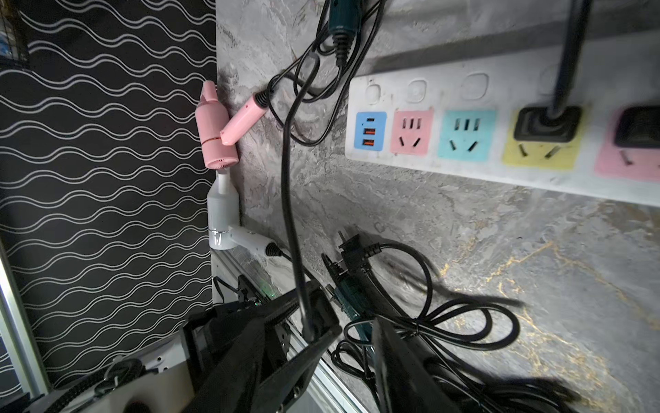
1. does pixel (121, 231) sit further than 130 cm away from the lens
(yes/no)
No
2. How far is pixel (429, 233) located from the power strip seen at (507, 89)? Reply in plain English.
The distance is about 12.5 cm.
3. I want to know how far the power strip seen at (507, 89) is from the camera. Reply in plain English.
Roughly 15.1 cm.
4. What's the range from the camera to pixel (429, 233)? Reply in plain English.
Estimated at 22.8 cm.
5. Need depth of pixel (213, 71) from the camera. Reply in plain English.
Approximately 55.3 cm.
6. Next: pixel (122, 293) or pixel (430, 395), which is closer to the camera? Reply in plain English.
It's pixel (430, 395).
